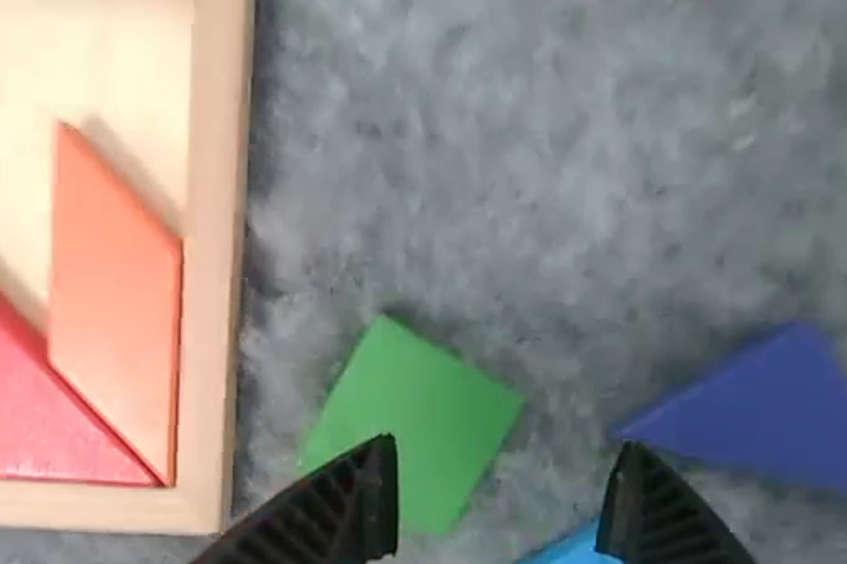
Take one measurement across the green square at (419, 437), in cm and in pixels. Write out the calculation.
True span ≈ 3.6 cm
Edges: (331, 388), (482, 473)
Span in the image = √((482 − 331)² + (473 − 388)²) = 173 px
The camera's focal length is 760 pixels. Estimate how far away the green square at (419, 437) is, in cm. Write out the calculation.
Depth = focal length × true span / span in the image = 760 × 3.6 / 173 = 15.8 cm
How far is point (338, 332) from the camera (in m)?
0.162
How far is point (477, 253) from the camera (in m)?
0.161
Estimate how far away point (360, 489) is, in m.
0.111
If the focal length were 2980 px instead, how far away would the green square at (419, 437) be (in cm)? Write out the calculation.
Depth = focal length × true span / span in the image = 2980 × 3.6 / 173 = 62.0 cm
